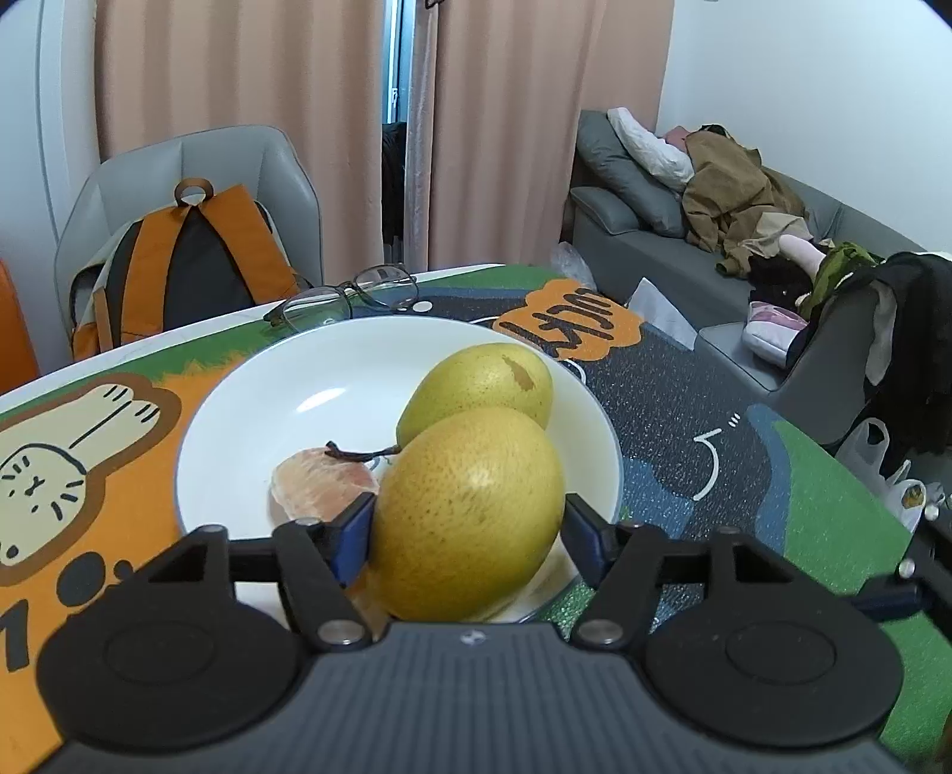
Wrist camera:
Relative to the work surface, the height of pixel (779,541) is 0 centimetres.
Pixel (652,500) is 0 centimetres above the work surface.
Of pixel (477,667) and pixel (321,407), pixel (321,407) is lower.
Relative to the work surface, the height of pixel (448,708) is 11 centimetres.
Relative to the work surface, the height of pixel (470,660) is 11 centimetres.
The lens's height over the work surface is 17 centimetres.
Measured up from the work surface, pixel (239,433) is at 3 centimetres.
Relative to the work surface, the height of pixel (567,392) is 4 centimetres.
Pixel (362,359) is 3 centimetres above the work surface.
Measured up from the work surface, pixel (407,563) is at 7 centimetres.
